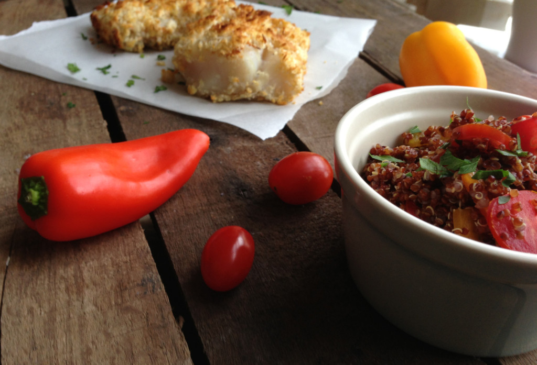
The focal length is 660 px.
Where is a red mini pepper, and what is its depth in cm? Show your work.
Position in the image: (105, 182)
Edges: (19, 209), (206, 150)
Size in pixels = sqrt((206 - 19)**2 + (209 - 150)**2) = 196 px
Actual size ~ 8.2 cm
Depth = focal length * actual size / size in pixels = 660 * 8.2 / 196 = 27.6 cm
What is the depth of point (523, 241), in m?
0.217
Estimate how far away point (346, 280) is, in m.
0.267
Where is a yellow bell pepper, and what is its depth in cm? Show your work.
Position in the image: (441, 58)
Edges: (401, 49), (484, 69)
Size in pixels = sqrt((484 - 401)**2 + (69 - 49)**2) = 85 px
Actual size ~ 4.7 cm
Depth = focal length * actual size / size in pixels = 660 * 4.7 / 85 = 36.5 cm
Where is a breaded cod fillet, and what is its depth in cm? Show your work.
Position in the image: (243, 57)
Edges: (174, 53), (306, 59)
Size in pixels = sqrt((306 - 174)**2 + (59 - 53)**2) = 132 px
Actual size ~ 7.7 cm
Depth = focal length * actual size / size in pixels = 660 * 7.7 / 132 = 38.5 cm
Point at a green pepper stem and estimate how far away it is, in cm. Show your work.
Position in the image: (34, 197)
Edges: (32, 176), (36, 219)
Size in pixels = sqrt((36 - 32)**2 + (219 - 176)**2) = 43 px
Actual size ~ 1.7 cm
Depth = focal length * actual size / size in pixels = 660 * 1.7 / 43 = 26.1 cm
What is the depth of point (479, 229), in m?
0.224
